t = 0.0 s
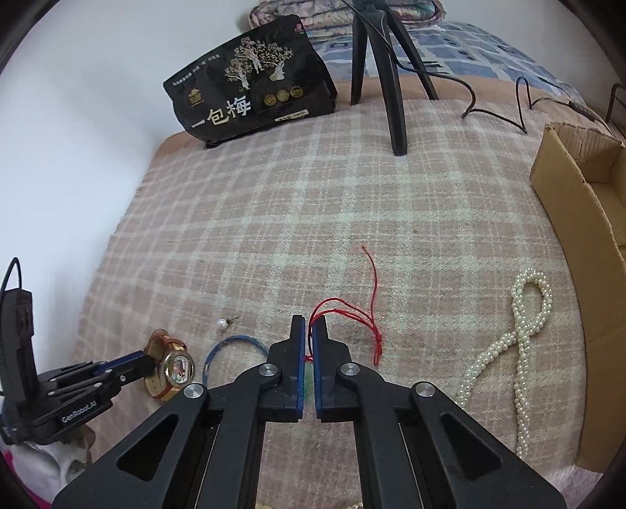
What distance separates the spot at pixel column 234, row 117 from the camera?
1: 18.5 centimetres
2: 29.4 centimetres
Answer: 2
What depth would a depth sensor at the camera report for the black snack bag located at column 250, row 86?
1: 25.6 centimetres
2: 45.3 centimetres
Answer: 1
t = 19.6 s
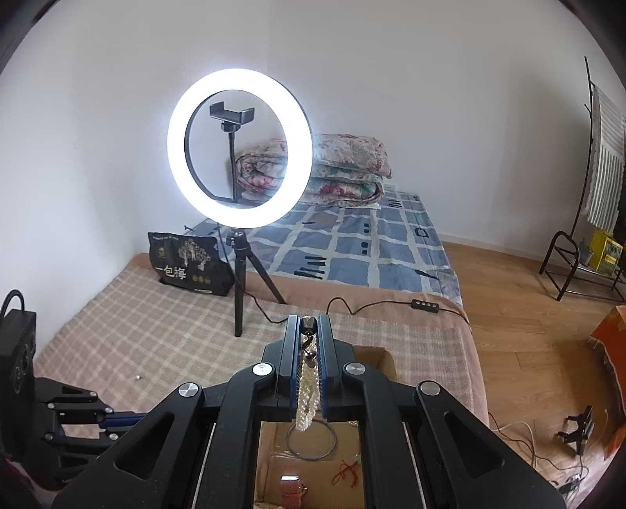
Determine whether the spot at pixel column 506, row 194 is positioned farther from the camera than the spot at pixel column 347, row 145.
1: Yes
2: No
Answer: 1
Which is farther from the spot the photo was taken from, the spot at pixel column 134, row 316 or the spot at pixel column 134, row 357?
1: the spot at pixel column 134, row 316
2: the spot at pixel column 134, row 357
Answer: 1
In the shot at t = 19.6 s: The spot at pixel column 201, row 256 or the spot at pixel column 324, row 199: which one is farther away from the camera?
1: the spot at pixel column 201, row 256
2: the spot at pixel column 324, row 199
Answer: 2
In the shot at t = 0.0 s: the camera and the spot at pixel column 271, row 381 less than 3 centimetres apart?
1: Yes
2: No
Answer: 2
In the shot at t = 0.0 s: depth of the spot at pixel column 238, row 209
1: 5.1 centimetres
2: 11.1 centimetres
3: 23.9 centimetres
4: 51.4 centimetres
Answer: 3
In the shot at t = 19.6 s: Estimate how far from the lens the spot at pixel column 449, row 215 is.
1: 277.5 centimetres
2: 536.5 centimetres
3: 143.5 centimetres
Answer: 3
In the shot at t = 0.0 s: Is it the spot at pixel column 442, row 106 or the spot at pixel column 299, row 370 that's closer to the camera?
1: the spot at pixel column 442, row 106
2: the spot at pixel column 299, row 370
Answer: 2
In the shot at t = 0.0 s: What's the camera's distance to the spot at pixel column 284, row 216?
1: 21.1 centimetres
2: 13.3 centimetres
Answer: 1
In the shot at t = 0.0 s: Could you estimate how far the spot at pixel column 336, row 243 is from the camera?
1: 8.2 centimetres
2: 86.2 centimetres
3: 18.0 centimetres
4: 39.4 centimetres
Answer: 3
